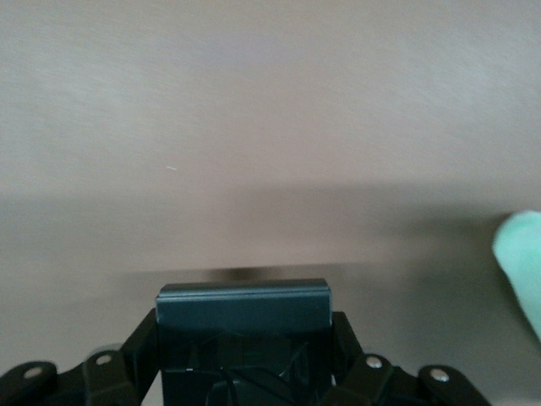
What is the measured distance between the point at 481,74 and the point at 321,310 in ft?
0.499

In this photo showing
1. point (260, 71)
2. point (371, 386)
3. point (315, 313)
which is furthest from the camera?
point (260, 71)

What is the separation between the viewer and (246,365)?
135 millimetres

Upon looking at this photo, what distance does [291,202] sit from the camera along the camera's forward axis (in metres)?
0.181

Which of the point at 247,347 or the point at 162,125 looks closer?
the point at 247,347

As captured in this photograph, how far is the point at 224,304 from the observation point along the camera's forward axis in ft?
0.442

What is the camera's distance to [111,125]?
0.552ft

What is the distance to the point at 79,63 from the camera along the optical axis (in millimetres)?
162

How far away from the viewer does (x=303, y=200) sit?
0.593ft

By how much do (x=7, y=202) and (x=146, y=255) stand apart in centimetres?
7.7

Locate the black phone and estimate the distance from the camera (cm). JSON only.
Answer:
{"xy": [243, 318], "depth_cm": 13.5}

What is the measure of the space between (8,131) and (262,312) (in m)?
0.158

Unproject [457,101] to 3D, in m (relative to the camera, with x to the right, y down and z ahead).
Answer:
(0.101, -0.056, 0.177)

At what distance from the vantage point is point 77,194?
0.173 m

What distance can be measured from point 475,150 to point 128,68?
19.1 centimetres

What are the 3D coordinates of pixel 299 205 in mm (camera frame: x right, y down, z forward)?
(15, 1, 181)

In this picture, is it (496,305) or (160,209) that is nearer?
(160,209)

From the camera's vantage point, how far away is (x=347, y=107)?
0.174 m
